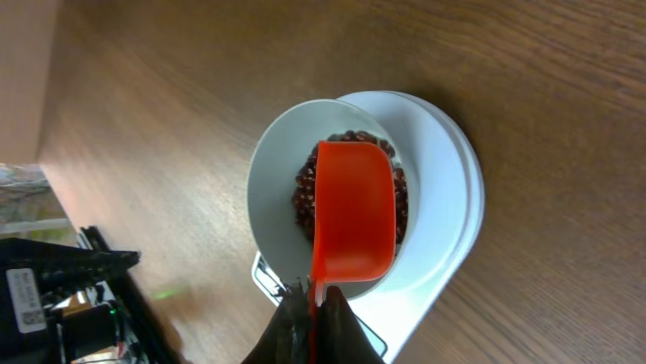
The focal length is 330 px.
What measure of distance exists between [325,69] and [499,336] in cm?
24.5

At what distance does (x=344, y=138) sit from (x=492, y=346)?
0.564 ft

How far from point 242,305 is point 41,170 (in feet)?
2.434

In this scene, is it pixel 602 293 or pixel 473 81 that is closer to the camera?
pixel 602 293

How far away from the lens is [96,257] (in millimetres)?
230

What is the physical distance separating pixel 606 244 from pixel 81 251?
0.332 m

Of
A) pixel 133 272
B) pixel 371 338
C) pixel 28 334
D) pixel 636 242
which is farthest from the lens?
pixel 133 272

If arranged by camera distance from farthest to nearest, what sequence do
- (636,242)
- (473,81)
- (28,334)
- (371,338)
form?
1. (371,338)
2. (473,81)
3. (636,242)
4. (28,334)

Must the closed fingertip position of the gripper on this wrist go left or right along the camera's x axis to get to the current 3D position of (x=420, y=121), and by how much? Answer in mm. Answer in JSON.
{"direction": "right", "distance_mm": 63}

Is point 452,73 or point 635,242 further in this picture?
point 452,73

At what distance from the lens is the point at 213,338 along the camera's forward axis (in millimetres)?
400

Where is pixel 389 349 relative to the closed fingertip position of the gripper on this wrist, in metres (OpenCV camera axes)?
(0.051, 0.088, 0.144)

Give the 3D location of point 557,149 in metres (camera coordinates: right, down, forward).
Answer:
(0.143, -0.019, 0.196)

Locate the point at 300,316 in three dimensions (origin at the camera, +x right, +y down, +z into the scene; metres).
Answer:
(-0.004, 0.030, 0.073)

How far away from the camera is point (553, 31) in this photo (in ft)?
0.641

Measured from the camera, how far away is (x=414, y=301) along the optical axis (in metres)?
0.226

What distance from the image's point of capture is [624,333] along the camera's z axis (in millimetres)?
180

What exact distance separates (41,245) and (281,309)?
223 mm

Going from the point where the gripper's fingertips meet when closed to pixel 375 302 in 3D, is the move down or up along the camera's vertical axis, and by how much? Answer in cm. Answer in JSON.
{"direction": "down", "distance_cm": 5.5}

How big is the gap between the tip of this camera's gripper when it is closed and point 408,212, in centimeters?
11.3

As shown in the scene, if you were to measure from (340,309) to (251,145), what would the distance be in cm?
29.5

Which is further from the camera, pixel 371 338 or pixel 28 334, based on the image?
pixel 371 338

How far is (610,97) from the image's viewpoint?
181 mm

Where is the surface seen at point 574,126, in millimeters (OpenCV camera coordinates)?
(150, -32, 190)

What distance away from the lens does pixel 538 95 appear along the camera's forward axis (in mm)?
200

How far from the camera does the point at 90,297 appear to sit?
0.536 m

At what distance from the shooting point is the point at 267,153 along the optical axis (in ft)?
0.757
